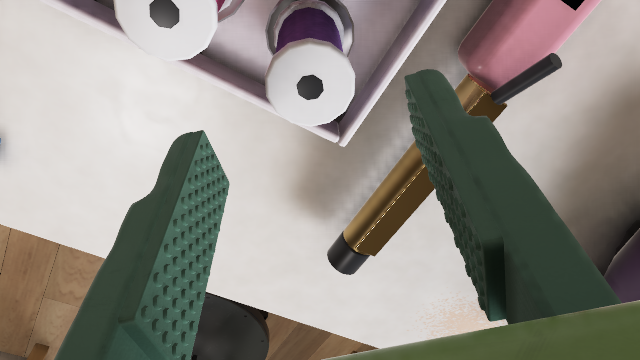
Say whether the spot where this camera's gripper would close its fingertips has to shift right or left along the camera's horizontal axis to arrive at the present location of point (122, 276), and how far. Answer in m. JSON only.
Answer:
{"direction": "left", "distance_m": 0.036}

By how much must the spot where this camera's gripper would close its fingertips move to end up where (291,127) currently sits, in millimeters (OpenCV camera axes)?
(-15, -14, 136)

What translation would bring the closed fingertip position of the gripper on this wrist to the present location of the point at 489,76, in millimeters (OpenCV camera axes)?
(92, -35, 87)

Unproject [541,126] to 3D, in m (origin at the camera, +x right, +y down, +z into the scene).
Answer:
(0.143, -0.034, 0.286)

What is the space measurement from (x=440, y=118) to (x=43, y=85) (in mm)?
250

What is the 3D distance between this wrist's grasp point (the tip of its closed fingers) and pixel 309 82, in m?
0.020

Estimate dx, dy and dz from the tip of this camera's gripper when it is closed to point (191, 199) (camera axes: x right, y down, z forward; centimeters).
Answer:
(-3.0, 2.4, -3.0)

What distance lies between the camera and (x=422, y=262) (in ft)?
1.166

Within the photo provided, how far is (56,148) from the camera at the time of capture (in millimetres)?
285

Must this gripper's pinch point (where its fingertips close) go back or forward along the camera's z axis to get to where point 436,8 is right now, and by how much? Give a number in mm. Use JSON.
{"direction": "forward", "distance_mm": 43}

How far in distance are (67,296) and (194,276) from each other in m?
1.683

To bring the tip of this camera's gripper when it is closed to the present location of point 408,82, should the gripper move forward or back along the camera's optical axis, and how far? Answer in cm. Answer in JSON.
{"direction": "back", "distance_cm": 2.1}

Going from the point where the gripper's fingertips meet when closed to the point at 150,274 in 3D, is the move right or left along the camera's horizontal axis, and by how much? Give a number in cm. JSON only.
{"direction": "left", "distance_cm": 3.1}

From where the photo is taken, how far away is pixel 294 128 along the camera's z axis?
0.924 ft

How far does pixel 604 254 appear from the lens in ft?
1.168

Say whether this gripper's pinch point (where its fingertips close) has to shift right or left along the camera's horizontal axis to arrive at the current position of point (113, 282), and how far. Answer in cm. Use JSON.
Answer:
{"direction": "left", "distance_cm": 3.8}

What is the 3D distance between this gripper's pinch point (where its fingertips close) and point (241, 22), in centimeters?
8.6

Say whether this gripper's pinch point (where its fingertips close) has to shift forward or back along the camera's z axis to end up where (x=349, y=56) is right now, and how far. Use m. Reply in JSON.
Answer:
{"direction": "forward", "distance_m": 0.069}

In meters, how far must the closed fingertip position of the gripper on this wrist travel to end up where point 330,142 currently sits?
0.144

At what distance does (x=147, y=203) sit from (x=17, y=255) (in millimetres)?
1601
